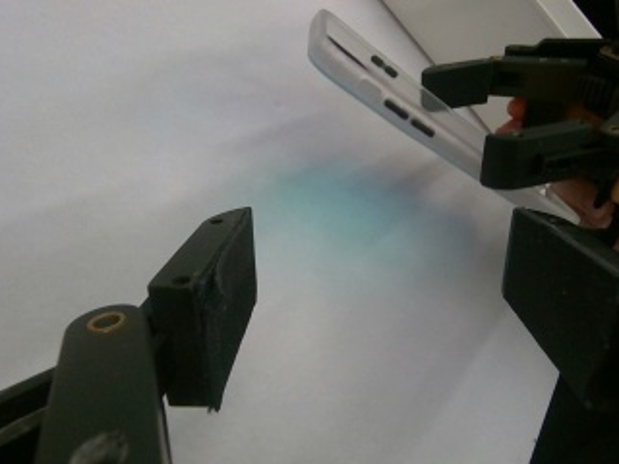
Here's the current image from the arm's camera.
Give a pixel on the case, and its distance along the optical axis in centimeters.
(403,103), 15.4 cm
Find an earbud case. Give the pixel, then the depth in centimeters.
Not in this picture.
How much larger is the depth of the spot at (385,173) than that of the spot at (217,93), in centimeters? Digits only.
4.3
